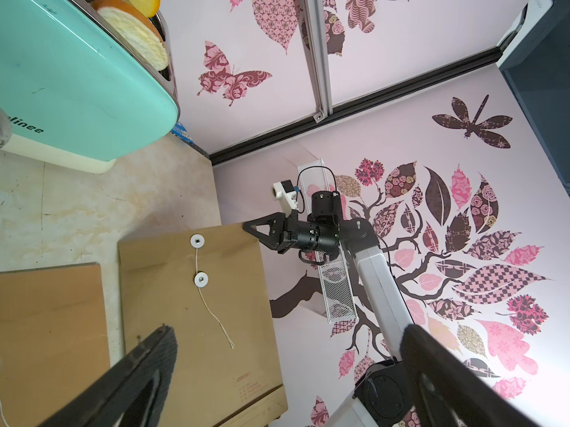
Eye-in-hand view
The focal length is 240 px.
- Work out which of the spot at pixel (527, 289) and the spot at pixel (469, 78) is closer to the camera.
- the spot at pixel (527, 289)
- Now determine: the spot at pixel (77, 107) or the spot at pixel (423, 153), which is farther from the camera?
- the spot at pixel (423, 153)
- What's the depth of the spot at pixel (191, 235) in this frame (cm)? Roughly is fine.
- 43 cm
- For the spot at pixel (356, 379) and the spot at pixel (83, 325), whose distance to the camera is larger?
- the spot at pixel (356, 379)
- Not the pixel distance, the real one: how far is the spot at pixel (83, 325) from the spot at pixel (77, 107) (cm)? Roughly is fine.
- 25 cm
